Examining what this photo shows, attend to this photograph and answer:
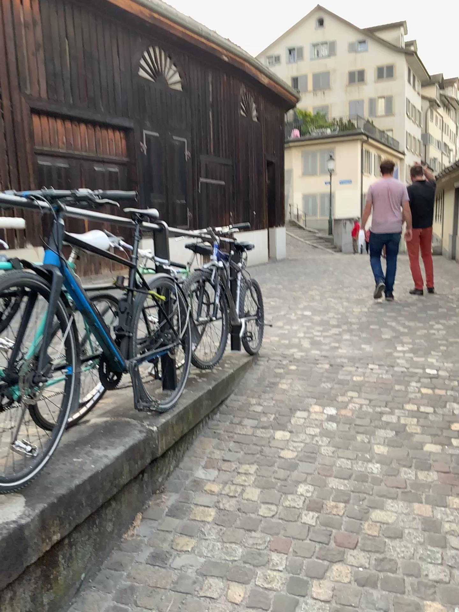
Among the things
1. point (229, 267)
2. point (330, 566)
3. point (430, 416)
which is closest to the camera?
point (330, 566)

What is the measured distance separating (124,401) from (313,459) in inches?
41.4

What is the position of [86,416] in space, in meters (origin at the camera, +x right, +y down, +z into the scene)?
(-0.68, 0.53, 2.41)

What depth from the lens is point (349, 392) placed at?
358 centimetres

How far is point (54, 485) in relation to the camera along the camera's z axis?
5.75ft

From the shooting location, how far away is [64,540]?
1786 millimetres

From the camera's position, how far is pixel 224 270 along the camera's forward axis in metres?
4.03

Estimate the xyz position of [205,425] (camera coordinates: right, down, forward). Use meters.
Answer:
(-0.15, 0.75, 3.16)

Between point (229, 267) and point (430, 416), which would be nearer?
point (430, 416)

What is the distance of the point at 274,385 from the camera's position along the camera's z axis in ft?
12.4

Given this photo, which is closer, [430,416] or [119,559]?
[119,559]

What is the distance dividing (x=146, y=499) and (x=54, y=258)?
129 centimetres

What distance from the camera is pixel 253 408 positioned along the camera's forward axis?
3.38 meters

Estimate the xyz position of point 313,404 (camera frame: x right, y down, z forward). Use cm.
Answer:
(55, 67, 341)

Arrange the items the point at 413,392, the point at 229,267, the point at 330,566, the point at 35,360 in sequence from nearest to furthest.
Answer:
1. the point at 35,360
2. the point at 330,566
3. the point at 413,392
4. the point at 229,267

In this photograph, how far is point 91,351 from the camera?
210 centimetres

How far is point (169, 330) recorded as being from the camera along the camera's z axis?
2.78 metres

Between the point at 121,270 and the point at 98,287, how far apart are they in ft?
0.44

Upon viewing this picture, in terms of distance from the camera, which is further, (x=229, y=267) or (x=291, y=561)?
(x=229, y=267)

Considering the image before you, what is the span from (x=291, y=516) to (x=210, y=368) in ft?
4.44

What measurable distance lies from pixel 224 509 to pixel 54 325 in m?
1.18

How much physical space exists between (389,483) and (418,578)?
0.61 meters

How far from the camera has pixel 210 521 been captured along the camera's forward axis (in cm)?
226
